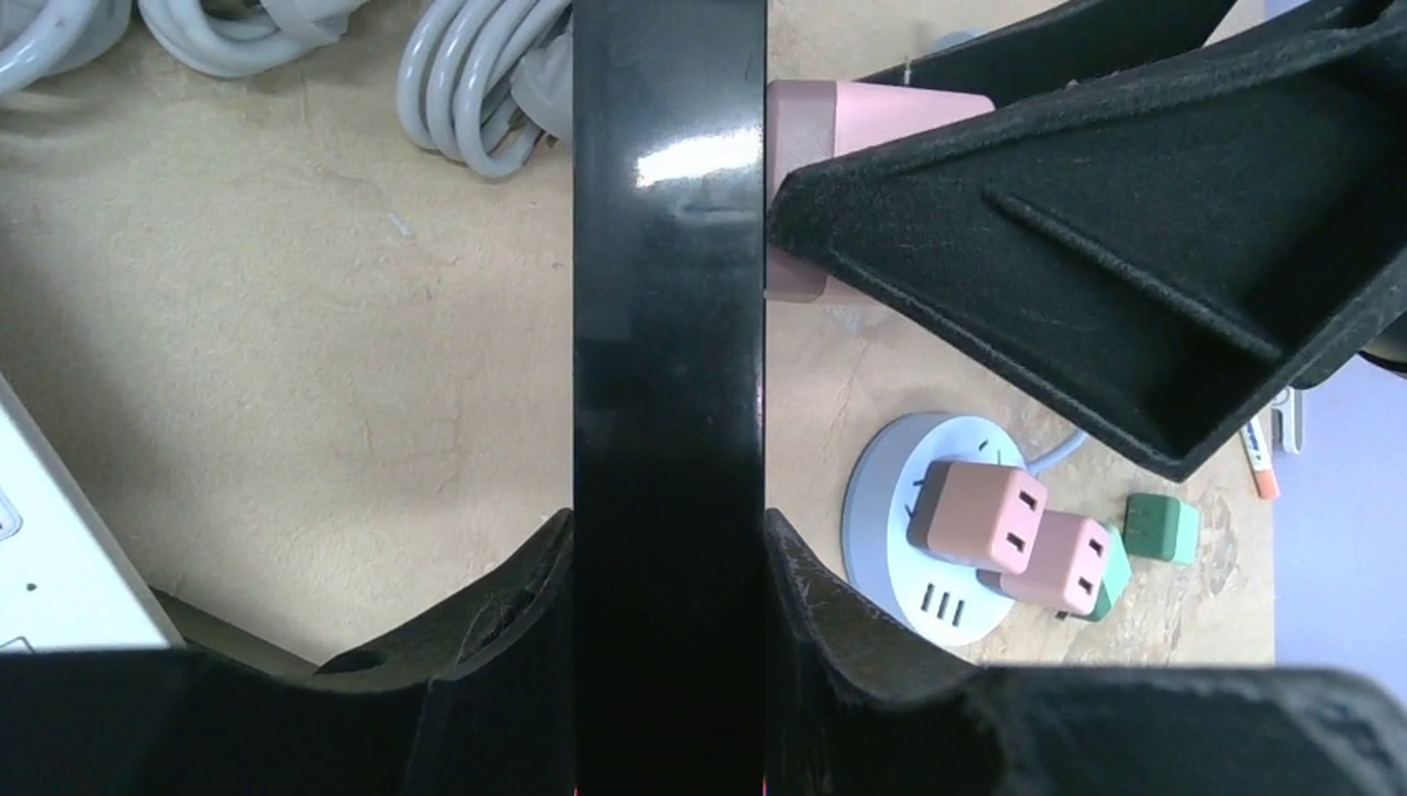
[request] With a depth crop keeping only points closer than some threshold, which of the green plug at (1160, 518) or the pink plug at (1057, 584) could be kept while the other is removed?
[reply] the pink plug
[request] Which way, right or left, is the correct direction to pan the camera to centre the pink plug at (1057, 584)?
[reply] right
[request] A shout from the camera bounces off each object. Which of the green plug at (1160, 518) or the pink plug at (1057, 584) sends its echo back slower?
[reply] the green plug
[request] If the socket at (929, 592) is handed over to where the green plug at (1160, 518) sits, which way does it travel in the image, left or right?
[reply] right
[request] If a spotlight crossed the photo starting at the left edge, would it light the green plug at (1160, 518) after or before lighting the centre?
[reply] after
